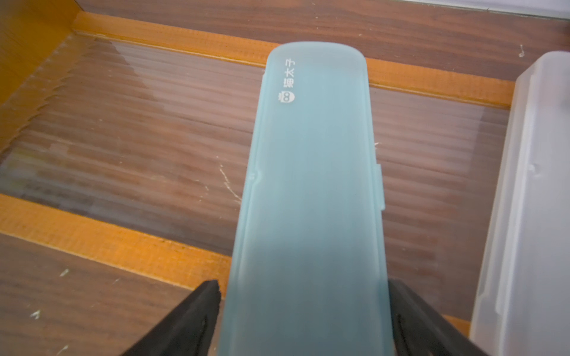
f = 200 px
The gripper should point straight at the teal pencil case located at [308, 184]. How far must it move in each in-plane direction? -> 0.9 centimeters right, 3.3 centimeters up
Would the gripper still be short of the teal pencil case located at [308, 184] after advancing 2 centimeters in the direction it points? Write 1 for yes and 0 for no. -> 1
